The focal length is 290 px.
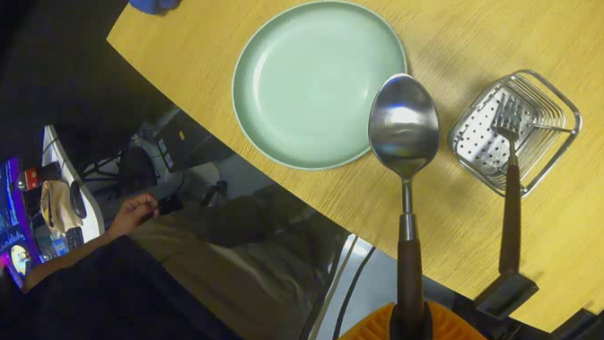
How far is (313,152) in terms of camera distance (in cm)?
33.2

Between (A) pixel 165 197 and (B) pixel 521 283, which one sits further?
(A) pixel 165 197

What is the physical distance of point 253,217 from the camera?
61.1 cm

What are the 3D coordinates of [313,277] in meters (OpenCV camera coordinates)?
(0.010, 0.216, 0.494)

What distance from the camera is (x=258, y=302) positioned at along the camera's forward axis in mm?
364

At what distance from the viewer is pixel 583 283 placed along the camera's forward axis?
22.8 cm

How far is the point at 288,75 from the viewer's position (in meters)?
0.335

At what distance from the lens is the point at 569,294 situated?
0.785ft

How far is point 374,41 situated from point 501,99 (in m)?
0.153

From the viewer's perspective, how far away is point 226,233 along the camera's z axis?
0.497 m

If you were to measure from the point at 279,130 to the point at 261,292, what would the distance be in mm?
250

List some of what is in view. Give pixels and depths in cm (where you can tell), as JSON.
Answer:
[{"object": "spoon", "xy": [405, 126]}, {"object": "pale green plate", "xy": [317, 80], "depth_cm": 32.3}, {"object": "wire cutlery holder", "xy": [480, 142]}, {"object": "fork", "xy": [511, 170], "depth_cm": 17.5}]

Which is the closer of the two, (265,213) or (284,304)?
(284,304)

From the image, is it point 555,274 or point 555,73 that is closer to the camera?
point 555,73

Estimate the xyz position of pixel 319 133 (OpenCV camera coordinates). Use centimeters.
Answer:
(1.8, -4.7, 32.9)

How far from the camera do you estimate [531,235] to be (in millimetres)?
255

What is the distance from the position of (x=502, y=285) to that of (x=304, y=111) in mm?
342

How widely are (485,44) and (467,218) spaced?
230 millimetres
